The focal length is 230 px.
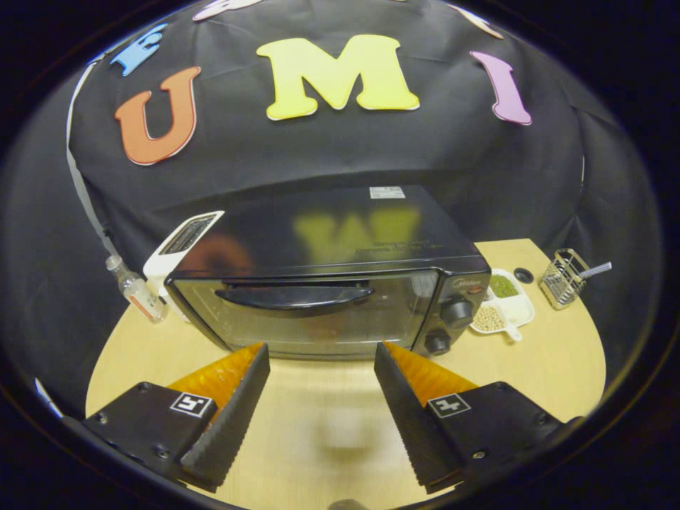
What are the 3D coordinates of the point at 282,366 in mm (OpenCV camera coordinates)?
(-85, 195, 299)

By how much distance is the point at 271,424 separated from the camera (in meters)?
0.207

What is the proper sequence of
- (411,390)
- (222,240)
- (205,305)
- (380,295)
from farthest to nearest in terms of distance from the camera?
1. (222,240)
2. (205,305)
3. (380,295)
4. (411,390)

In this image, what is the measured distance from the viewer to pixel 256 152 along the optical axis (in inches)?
18.30

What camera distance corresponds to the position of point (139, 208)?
1.570ft

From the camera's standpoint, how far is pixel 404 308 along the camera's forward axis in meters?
0.205

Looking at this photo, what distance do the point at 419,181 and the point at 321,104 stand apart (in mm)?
321

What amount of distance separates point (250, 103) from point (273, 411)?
0.687 meters

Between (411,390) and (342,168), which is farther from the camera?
(342,168)

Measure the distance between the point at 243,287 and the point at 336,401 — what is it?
0.708 feet

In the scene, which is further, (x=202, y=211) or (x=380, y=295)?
(x=202, y=211)

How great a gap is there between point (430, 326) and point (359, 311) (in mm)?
87

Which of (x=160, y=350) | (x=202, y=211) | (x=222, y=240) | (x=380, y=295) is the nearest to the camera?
(x=380, y=295)

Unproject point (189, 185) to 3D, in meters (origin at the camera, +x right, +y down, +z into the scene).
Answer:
(-0.395, -0.214, 0.482)

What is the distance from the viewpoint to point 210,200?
1.690ft

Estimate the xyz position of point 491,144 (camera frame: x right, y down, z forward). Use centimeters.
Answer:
(42.3, -34.7, 44.5)

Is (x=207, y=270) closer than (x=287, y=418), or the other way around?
(x=207, y=270)

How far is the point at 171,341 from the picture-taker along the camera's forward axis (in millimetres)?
330

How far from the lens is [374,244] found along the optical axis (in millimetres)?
210

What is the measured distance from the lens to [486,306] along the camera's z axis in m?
0.332

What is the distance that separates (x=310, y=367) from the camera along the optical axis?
0.296 metres

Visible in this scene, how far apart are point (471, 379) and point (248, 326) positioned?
1.050ft

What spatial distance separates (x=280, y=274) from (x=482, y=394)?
17.1cm
